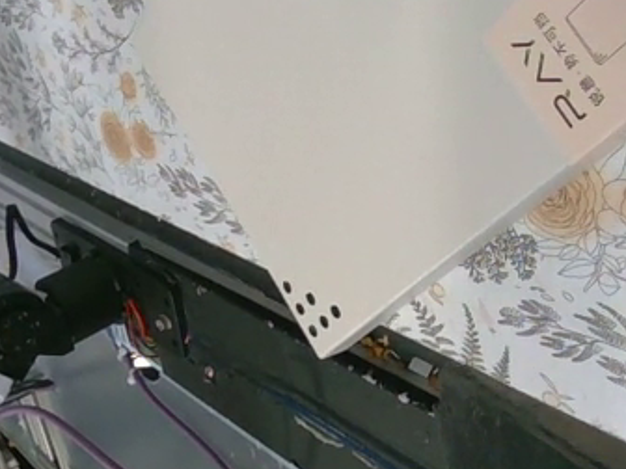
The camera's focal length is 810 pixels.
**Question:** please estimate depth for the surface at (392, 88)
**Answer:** About 0.362 meters from the camera.

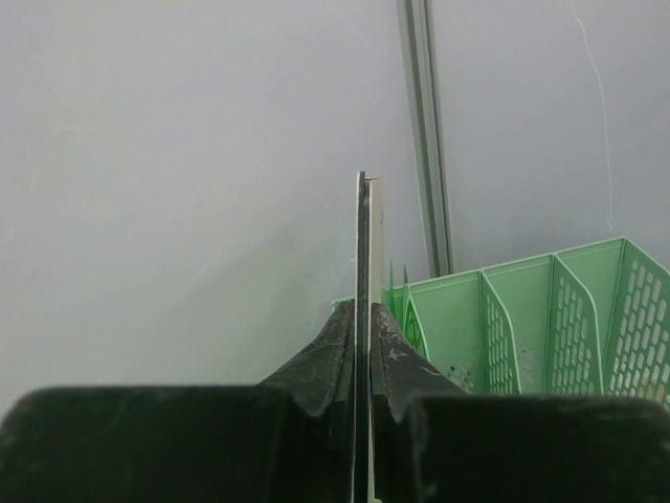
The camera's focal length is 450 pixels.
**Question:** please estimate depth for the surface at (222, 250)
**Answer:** About 0.376 meters from the camera.

